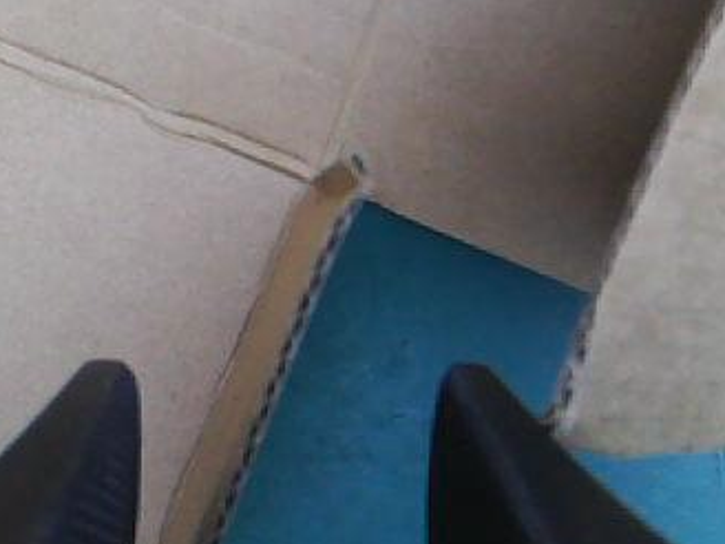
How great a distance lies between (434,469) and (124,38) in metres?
0.101

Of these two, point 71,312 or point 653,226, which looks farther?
point 71,312

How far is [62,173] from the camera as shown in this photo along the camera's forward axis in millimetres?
190

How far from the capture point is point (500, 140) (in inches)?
7.15

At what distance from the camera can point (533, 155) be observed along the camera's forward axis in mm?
182

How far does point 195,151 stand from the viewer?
18.6cm

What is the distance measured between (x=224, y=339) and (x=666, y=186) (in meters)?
0.105

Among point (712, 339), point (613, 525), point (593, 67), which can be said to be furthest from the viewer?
point (593, 67)

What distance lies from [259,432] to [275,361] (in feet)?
0.047

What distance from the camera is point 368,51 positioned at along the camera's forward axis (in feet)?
0.592

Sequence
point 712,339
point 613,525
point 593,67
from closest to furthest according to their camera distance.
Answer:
point 613,525, point 712,339, point 593,67

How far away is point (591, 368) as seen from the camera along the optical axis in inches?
4.32

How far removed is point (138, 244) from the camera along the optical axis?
19.1 centimetres

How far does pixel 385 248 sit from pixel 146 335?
4.5 cm

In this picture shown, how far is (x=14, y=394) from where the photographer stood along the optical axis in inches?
7.80

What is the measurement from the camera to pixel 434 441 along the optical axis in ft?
0.393

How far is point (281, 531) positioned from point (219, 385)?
31mm

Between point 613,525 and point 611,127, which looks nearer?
point 613,525

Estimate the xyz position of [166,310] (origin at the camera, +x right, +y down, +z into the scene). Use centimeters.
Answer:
(-3.5, 0.7, 19.3)

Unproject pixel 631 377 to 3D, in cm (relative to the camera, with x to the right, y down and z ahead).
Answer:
(2.7, 1.0, 11.4)

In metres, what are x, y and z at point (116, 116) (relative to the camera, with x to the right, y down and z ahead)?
(-0.043, -0.027, 0.187)

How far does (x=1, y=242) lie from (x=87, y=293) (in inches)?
0.72
